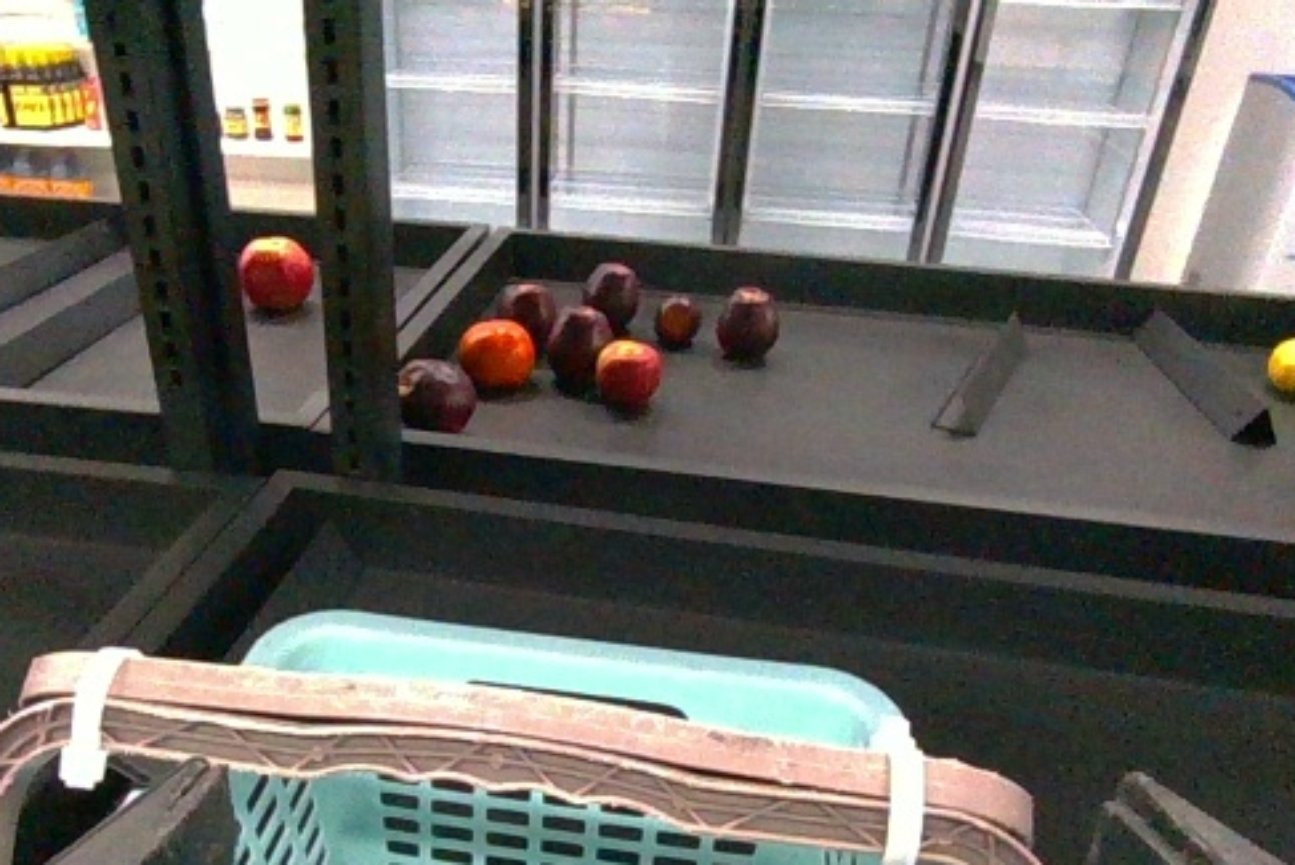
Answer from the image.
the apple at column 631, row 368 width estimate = 7.7 centimeters
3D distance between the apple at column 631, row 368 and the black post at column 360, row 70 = 55.2 centimeters
